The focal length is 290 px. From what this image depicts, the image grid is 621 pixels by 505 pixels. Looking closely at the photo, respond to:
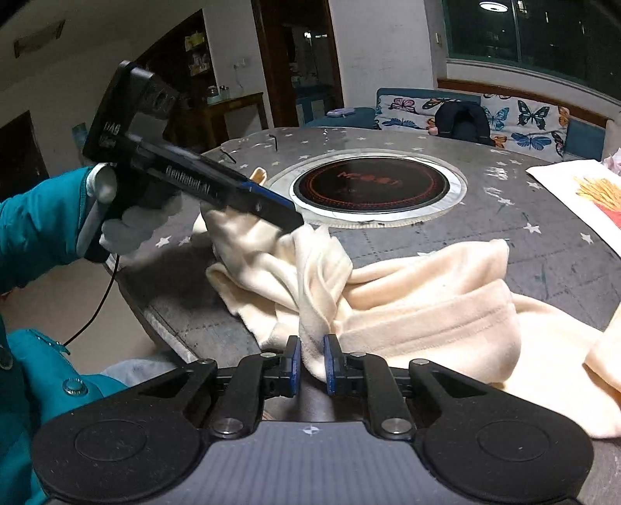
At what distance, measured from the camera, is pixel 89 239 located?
0.20 m

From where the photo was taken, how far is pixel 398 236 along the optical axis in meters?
0.27

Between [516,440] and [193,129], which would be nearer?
[516,440]

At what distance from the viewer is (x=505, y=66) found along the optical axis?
149.3cm

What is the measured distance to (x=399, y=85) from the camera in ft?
5.72

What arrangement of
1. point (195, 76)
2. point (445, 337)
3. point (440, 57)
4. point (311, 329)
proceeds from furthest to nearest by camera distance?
point (195, 76), point (440, 57), point (311, 329), point (445, 337)

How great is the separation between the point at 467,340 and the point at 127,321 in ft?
5.38

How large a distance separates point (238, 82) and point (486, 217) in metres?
3.15

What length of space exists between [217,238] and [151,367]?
0.534ft

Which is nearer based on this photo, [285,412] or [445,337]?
[445,337]

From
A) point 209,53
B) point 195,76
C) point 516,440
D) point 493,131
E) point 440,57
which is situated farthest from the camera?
point 195,76

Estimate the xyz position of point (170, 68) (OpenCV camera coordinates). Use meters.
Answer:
(-1.986, -2.842, 2.902)

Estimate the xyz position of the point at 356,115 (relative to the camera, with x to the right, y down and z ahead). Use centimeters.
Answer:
(27.5, -99.1, 161.8)

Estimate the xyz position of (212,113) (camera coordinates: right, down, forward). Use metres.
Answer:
(-0.883, -1.404, 2.156)

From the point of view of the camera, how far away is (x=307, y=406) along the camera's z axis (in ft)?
0.50

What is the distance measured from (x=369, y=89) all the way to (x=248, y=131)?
5.033ft

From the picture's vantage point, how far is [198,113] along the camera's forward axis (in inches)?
86.21

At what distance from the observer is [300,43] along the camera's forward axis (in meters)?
3.11

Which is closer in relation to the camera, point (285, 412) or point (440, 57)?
point (285, 412)

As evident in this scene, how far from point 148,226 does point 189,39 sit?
391.3cm

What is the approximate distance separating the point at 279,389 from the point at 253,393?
23mm

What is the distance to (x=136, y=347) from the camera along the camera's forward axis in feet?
3.86

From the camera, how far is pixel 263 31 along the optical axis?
198.5 cm
